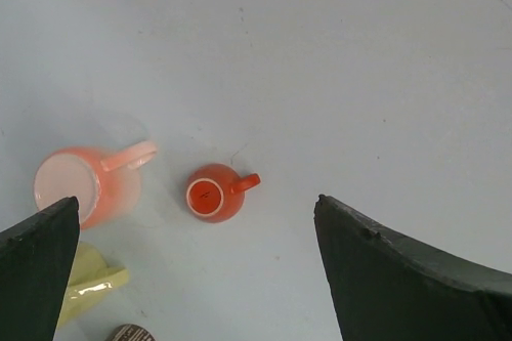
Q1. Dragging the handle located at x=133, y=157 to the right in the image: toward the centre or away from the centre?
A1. toward the centre

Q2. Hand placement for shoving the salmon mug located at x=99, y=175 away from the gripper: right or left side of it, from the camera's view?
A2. right

